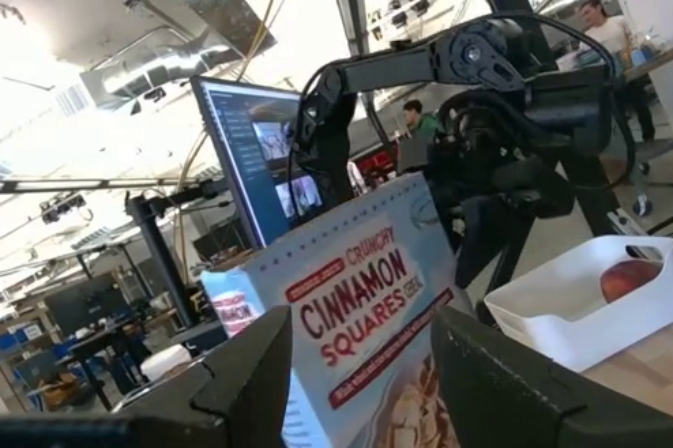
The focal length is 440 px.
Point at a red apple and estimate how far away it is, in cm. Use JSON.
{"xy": [625, 278], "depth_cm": 49.0}
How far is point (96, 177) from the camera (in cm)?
437.3
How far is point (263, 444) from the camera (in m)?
0.078
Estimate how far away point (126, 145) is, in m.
4.540
